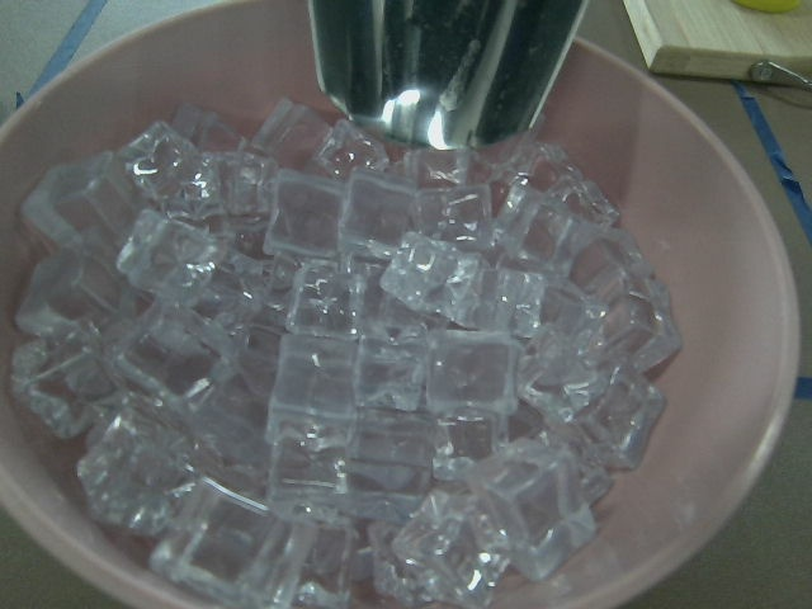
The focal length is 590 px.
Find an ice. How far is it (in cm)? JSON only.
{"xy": [472, 364], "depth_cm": 16.7}
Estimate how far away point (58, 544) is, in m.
0.096
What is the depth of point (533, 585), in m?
0.130
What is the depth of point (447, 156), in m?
0.205
